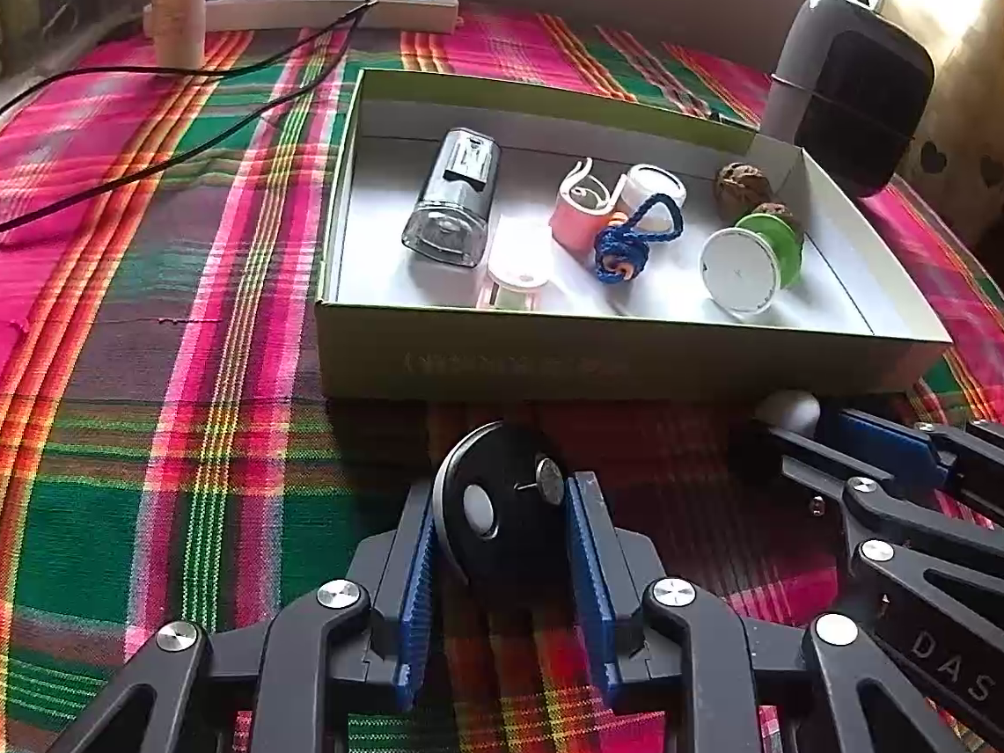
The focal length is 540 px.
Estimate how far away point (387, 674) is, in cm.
6.6
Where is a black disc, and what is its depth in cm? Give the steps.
Location: (502, 504)
Edge pixels: (495, 421), (502, 606)
Apparent size = √((502 - 495)² + (606 - 421)²) = 185 px
True size ≈ 3.9 cm
Depth = focal length · true size / apparent size = 540 · 3.9 / 185 = 11.4 cm
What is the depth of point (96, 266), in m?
0.155
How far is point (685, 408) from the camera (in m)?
0.164
